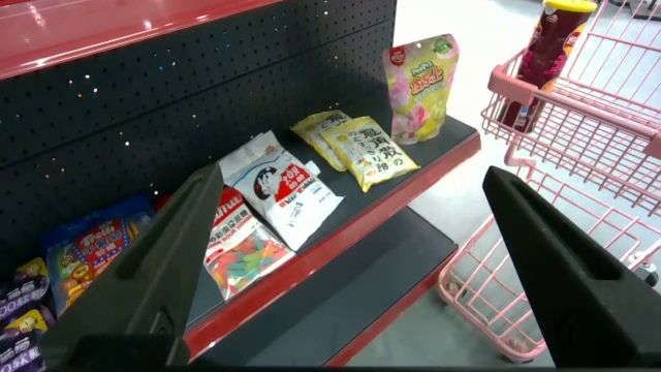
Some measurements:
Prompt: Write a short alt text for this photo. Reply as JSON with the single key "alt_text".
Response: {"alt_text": "A gripper's view of packaged snacks on a store shelf beside a shopping cart"}

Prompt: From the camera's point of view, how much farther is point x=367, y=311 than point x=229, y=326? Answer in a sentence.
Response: My estimate is 13.7 in.

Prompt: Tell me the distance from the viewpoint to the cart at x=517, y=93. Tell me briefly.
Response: Close to 18.9 in.

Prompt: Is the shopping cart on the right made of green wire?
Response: No, the cart's wire is pink.

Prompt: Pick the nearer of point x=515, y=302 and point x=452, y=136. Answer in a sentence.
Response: The nearer one is point x=452, y=136.

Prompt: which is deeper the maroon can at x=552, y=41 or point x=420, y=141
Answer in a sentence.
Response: It would be point x=420, y=141.

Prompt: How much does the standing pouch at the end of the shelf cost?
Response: Can't tell from the photo.

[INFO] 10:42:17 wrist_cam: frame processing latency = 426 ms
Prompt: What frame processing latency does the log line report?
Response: The log line reports a frame processing latency of 426 ms.

